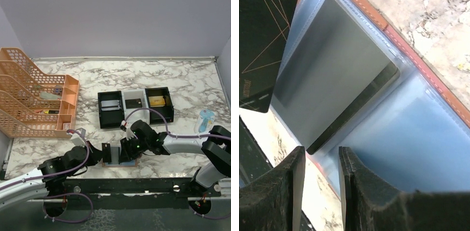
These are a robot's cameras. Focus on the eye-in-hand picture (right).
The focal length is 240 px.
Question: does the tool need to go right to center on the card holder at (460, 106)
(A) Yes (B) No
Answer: (A) Yes

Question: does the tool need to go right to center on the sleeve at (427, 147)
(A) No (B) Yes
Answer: (B) Yes

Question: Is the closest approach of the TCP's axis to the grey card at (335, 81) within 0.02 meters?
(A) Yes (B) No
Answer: (B) No

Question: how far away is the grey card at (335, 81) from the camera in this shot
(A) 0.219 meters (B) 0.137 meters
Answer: (B) 0.137 meters

